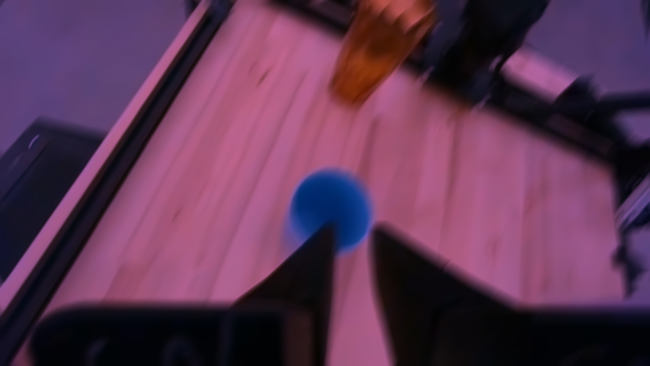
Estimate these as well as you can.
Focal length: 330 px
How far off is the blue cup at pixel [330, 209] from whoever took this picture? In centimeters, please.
37.4 centimeters
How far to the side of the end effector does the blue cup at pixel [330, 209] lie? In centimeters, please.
left: 0.8 centimeters
